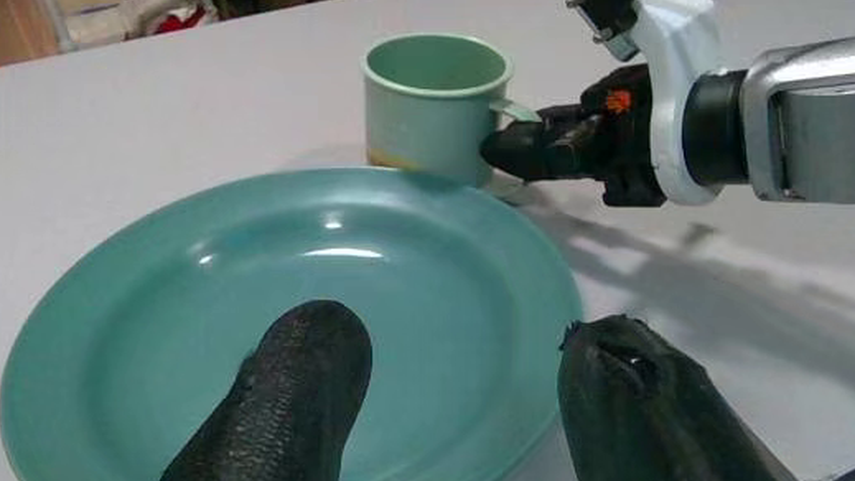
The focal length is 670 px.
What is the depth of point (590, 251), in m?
0.353
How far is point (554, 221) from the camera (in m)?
0.372
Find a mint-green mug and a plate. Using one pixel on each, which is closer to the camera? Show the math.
Mint-green mug: pixel (420, 99), depth: about 33.6 cm
Plate: pixel (135, 345), depth: about 28.9 cm
Depths: 28.9 < 33.6
Closer to the camera: plate
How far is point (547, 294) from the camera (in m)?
0.285
